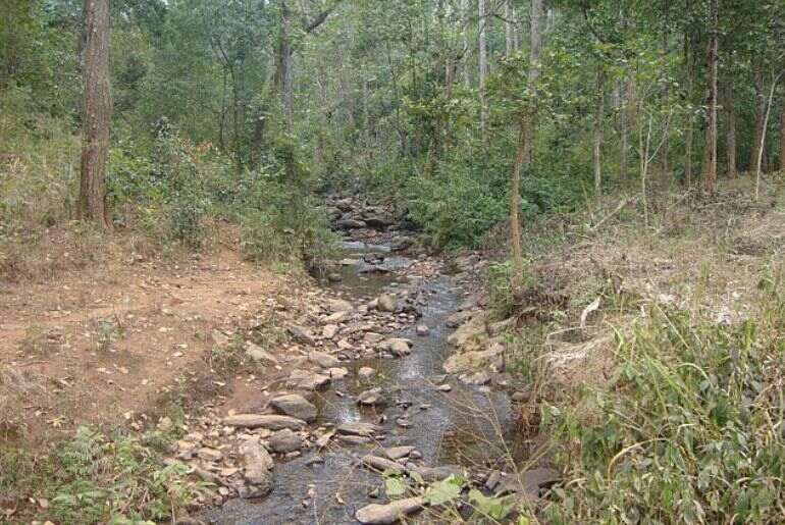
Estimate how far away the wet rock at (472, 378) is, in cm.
698.4
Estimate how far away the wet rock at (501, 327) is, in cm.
784.8
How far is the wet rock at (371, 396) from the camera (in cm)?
657.6
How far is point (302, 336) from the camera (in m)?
8.125
